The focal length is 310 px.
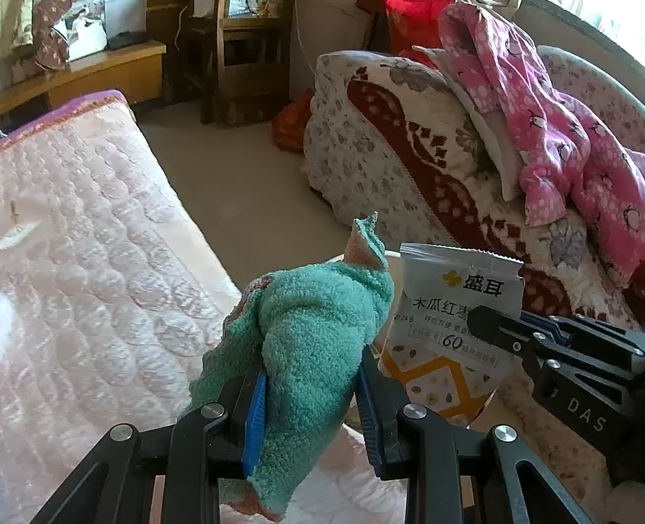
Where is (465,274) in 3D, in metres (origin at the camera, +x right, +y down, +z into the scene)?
(0.083, 0.006, 0.164)

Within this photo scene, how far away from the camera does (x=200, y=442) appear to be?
0.199ft

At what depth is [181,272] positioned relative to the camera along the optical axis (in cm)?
23.7

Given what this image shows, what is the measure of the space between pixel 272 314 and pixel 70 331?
0.642ft

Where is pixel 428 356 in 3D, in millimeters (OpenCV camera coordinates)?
(67, 59, 179)

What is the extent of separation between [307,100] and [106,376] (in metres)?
1.264

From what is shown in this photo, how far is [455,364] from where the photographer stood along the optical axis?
169mm

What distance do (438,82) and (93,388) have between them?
80.1 centimetres

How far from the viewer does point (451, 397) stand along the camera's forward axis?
0.554ft

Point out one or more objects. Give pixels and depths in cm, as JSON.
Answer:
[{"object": "green towel", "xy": [312, 325], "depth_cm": 10.4}]

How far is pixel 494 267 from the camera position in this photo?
0.517ft

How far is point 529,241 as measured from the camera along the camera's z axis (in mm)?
489

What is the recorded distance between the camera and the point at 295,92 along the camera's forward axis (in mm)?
1345

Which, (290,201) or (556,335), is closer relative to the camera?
(556,335)

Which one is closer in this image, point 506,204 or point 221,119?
point 506,204

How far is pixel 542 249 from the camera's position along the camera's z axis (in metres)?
0.475

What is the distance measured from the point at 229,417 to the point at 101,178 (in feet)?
1.182
